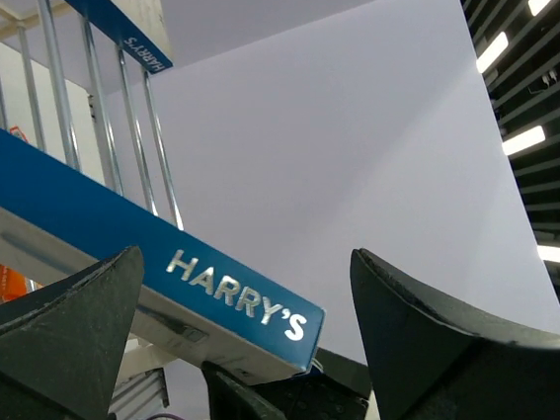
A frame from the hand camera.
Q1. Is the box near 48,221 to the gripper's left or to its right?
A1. Left.

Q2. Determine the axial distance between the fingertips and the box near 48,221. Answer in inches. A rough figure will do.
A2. 1 inch.

